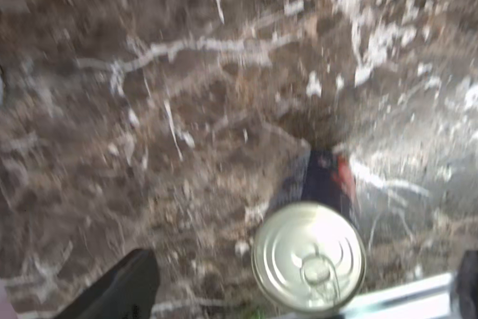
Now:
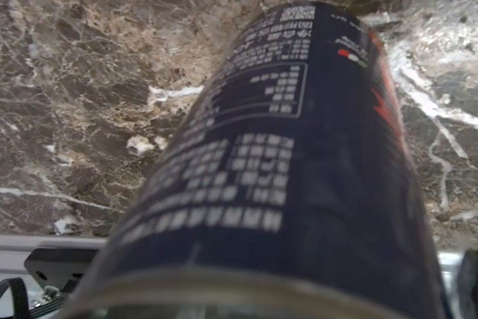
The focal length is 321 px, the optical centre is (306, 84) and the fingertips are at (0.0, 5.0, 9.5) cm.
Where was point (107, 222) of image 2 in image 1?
[223, 316]
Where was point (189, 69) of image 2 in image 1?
[263, 194]
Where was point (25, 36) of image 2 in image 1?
[188, 199]
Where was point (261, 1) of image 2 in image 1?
[289, 154]
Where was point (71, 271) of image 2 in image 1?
out of view
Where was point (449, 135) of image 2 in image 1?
[394, 194]
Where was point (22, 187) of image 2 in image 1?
[173, 300]
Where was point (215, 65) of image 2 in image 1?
[274, 189]
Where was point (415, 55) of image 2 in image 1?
[360, 158]
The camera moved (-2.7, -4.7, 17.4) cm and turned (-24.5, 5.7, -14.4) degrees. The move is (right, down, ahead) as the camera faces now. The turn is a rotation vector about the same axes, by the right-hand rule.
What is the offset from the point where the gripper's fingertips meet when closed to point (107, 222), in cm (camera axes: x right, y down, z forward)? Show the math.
Same point in image 1: (223, 316)
Lens distortion: small, but non-square pixels can throw off triangulation
Depth by eye ≈ 21.7 cm
Right of the camera ≈ -13.4 cm
Down from the camera ≈ 8.7 cm
From the fingertips = (right, down, depth) - fingertips = (-13.4, 8.7, 21.7) - (0.0, 5.0, 9.5) = (-13.4, 3.7, 12.2) cm
Between the fingers? no
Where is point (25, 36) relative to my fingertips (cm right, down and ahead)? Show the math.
Same point in image 1: (188, 199)
Lens distortion: small
With the camera's turn undone = (188, 199) rotated by (24.5, -5.7, 14.4) degrees = (147, 23)
Parallax in x = 147 - 25 = 122 px
Pixels from centre = 147 - 306 = -159 px
Depth = (focal length * move right - pixels from centre * move ahead) / parallax = (321 * (-2.7) - (-159) * 17.4) / 122 = (-866.7 - (-2766.6)) / 122 = 1899.9 / 122 = 15.6 cm
Right of the camera = (x - centre x) * depth / focal length = (25 - 306) * 15.6 / 321 = -13.7 cm
Down from the camera = (y - centre y) * depth / focal length = (36 - 84) * 15.6 / 321 = -2.3 cm
From the fingertips = (right, down, depth) - fingertips = (-13.7, -2.3, 15.6) - (0.0, 5.0, 9.5) = (-13.7, -7.3, 6.1) cm
Between the fingers? no
